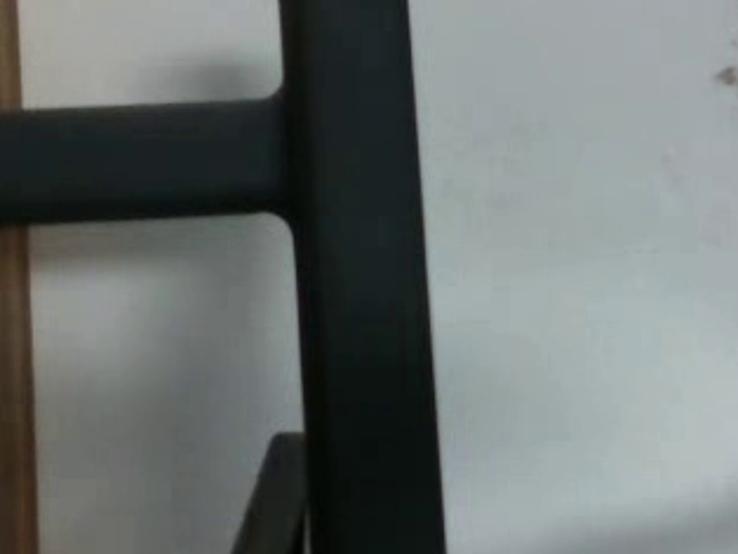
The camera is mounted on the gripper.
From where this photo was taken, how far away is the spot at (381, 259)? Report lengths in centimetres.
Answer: 16.0cm
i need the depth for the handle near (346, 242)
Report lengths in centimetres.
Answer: 16.0cm
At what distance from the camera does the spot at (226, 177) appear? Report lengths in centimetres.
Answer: 17.0cm
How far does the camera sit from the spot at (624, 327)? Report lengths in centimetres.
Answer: 22.5cm
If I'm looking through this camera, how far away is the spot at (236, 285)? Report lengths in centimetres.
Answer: 22.5cm
